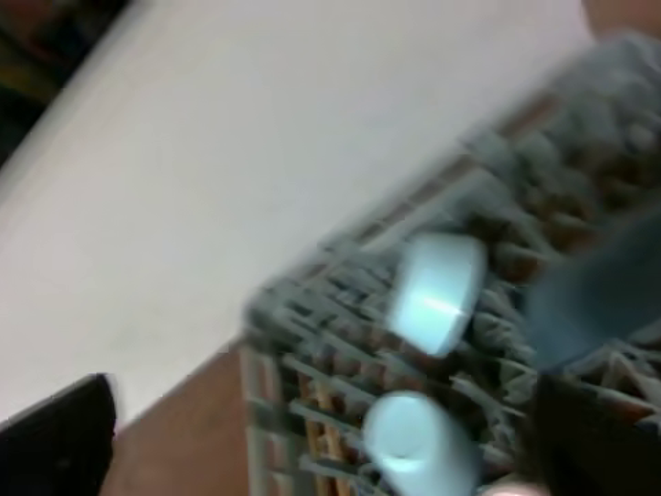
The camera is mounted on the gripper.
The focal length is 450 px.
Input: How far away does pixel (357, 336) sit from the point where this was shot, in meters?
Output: Roughly 0.532 meters
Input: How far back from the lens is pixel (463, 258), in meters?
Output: Roughly 0.442 meters
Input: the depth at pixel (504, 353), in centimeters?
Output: Roughly 42.5 centimeters
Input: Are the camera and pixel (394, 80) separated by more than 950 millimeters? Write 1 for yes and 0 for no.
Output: 0
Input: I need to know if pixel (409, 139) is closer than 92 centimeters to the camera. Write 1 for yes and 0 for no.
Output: 1
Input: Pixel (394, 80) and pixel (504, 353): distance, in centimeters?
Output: Roughly 30.2 centimeters
